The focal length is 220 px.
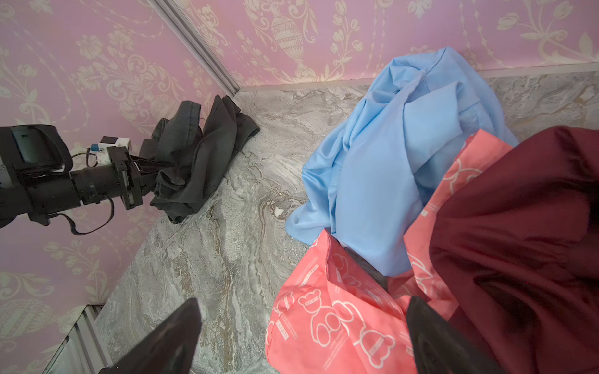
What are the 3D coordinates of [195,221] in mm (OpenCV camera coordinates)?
(-250, 78, 532)

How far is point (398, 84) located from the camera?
1.162ft

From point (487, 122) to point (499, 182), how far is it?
81 mm

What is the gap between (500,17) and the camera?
0.315 metres

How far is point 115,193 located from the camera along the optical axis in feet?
1.294

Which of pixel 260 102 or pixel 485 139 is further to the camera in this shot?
pixel 260 102

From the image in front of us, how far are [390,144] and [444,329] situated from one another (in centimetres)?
19.0

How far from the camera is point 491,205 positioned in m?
0.174

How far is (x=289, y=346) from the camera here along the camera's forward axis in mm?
257

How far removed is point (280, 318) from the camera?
280 mm

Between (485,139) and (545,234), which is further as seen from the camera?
(485,139)

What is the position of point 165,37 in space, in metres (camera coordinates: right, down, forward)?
(-0.373, -0.388, 0.604)

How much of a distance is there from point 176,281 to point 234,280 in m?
0.163

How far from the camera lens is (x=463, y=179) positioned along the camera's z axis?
21.0 cm

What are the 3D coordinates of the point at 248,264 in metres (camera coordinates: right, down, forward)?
(-0.095, 0.135, 0.410)

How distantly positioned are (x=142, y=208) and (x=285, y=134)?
476 millimetres

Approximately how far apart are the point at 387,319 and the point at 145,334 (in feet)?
1.590

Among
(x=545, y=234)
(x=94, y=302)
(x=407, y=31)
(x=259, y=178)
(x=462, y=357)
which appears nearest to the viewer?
(x=462, y=357)

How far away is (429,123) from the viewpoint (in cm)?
21.6

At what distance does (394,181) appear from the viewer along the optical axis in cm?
22.4

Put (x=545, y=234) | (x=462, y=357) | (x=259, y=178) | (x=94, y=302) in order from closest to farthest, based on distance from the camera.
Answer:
(x=462, y=357), (x=545, y=234), (x=259, y=178), (x=94, y=302)

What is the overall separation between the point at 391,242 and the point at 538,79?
343mm
